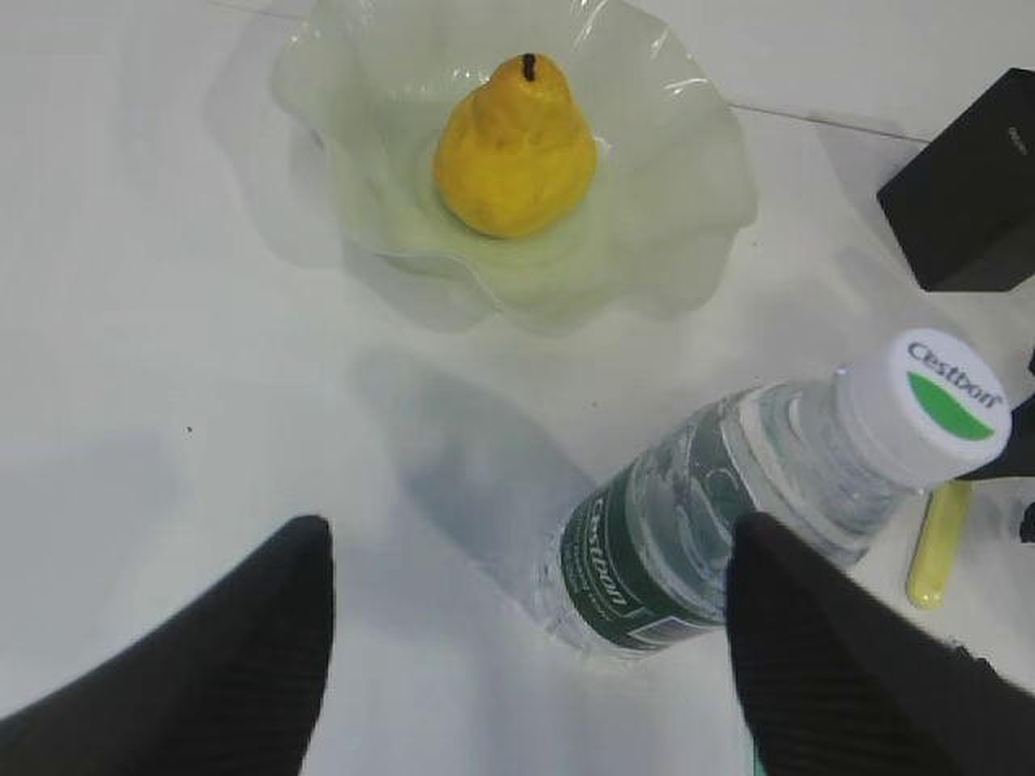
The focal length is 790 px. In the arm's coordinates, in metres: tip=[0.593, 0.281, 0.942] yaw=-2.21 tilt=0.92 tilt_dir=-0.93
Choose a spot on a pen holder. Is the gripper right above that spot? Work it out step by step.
Pen holder: pixel (974, 186)
Going straight down, the gripper lands at: (334, 696)
Gap right in the picture ≈ 0.303 m
Gap up in the picture ≈ 0.265 m
Picture right, in the arm's axes = (cos(yaw), sin(yaw)) = (cos(-2.21), sin(-2.21)) = (-0.597, -0.803)
Picture up, in the arm's axes = (-sin(yaw), cos(yaw)) = (0.803, -0.597)
Move = gap right * picture right + gap up * picture up = 0.303 * (-0.597, -0.803) + 0.265 * (0.803, -0.597) = (0.032, -0.402) m
Target = tip + move = (0.593, 0.281) + (0.032, -0.402) = (0.625, -0.121) m
Distance to move = sqrt(0.032^2 + (-0.402)^2) = 0.403 m
Lined up (within 0.02 m)? 0.403 >= 0.02, so no
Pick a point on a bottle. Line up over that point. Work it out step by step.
Bottle: pixel (713, 516)
Going straight down, the gripper lands at: (334, 696)
Gap right in the picture ≈ 0.075 m
Gap up in the picture ≈ 0.035 m
Picture right, in the arm's axes = (cos(yaw), sin(yaw)) = (cos(-2.21), sin(-2.21)) = (-0.597, -0.803)
Picture up, in the arm's axes = (-sin(yaw), cos(yaw)) = (0.803, -0.597)
Move = gap right * picture right + gap up * picture up = 0.075 * (-0.597, -0.803) + 0.035 * (0.803, -0.597) = (-0.017, -0.081) m
Target = tip + move = (0.593, 0.281) + (-0.017, -0.081) = (0.576, 0.200) m
Distance to move = sqrt((-0.017)^2 + (-0.081)^2) = 0.083 m
Lined up before moving (within 0.02 m)? 0.083 >= 0.02, so no
